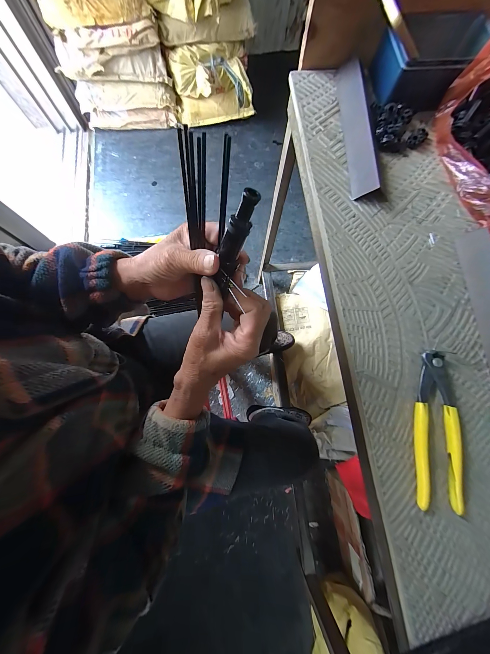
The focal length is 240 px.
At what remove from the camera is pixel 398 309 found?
0.307m

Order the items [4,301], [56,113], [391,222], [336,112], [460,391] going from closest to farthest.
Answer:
[4,301]
[460,391]
[391,222]
[336,112]
[56,113]

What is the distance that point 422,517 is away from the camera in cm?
25.6

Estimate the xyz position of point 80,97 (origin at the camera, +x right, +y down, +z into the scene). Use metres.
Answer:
(-0.822, -1.148, 1.217)

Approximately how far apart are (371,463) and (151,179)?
1.552 meters

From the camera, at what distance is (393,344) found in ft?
0.974

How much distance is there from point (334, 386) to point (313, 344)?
8.43 inches

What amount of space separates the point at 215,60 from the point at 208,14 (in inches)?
7.25

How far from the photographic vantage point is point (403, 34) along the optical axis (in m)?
0.297

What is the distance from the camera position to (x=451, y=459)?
263 millimetres

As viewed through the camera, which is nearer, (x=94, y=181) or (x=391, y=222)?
(x=391, y=222)

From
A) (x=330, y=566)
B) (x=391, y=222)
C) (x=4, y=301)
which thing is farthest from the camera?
(x=330, y=566)

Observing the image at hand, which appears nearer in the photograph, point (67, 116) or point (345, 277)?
point (345, 277)

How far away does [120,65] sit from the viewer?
1124 millimetres

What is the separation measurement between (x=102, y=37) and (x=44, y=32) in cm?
24.8

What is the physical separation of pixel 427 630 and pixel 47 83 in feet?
6.847

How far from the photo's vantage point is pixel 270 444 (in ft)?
1.529

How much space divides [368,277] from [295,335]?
69.3 centimetres

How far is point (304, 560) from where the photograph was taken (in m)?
0.846

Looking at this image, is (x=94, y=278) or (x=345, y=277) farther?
(x=345, y=277)

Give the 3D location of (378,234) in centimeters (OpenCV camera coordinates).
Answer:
(18.1, -12.6, 33.1)

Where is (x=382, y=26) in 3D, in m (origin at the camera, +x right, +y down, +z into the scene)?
(0.194, -0.424, 0.343)

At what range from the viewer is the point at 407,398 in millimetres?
282
